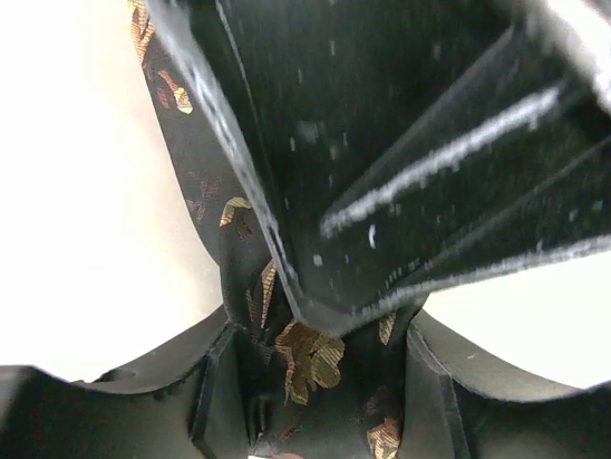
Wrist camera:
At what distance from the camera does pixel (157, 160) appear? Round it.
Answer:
Maybe 14 cm.
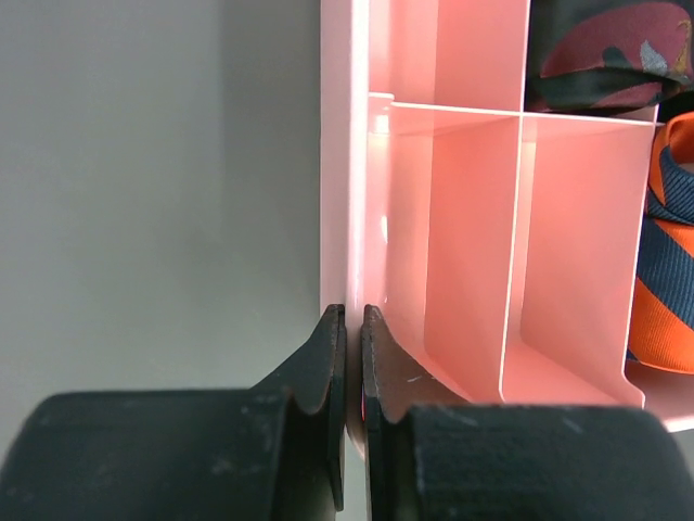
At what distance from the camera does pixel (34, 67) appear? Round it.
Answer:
Maybe 16 cm.
